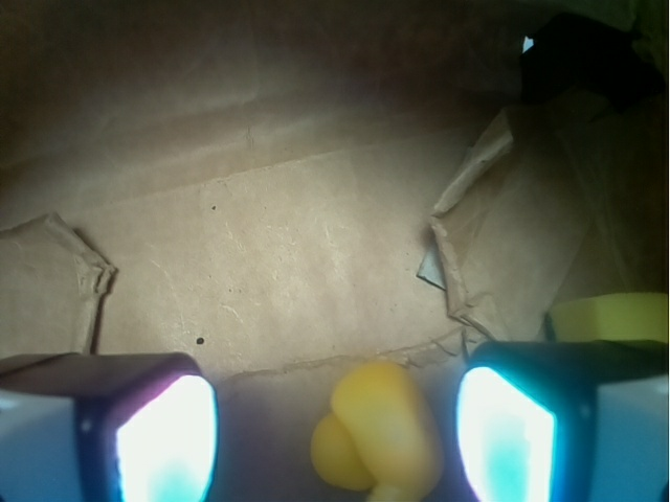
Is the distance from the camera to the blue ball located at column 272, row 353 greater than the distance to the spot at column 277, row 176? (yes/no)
not in frame

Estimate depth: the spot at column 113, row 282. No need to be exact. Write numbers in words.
ten centimetres

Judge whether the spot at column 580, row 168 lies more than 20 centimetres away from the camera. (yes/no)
no

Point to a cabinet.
not in the image

